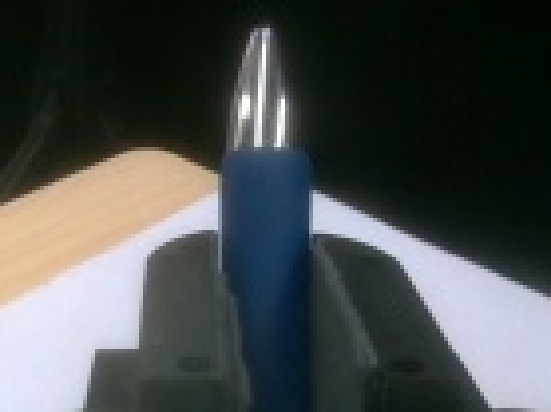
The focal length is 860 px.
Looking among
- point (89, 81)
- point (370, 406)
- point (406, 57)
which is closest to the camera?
point (370, 406)

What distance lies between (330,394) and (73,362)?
336 mm

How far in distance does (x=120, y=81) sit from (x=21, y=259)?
0.937 metres

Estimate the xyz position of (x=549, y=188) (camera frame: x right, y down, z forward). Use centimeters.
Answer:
(29.5, -1.8, 97.6)

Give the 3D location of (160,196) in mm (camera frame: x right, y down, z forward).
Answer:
(-80, -7, 591)

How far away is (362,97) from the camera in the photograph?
1092 mm

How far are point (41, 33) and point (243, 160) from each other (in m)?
1.472

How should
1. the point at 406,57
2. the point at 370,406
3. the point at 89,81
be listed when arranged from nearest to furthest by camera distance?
the point at 370,406, the point at 406,57, the point at 89,81

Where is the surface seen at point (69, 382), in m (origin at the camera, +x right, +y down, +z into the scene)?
(-0.096, 0.082, 0.388)

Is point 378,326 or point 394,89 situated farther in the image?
point 394,89

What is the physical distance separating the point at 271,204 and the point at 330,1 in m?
1.023

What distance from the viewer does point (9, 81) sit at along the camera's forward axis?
1618 millimetres

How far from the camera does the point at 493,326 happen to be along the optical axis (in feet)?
1.582

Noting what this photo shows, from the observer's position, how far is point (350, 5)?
1.067m

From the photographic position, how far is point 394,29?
3.399 feet

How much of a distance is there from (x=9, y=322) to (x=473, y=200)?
0.718 meters

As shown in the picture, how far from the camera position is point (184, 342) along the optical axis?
3.05 inches

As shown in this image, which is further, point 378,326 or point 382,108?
point 382,108

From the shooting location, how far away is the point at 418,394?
7.3 cm

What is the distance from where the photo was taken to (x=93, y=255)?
51.7cm

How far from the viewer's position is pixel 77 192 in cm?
57.7

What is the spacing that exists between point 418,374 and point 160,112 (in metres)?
1.297

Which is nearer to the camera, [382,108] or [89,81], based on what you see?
[382,108]
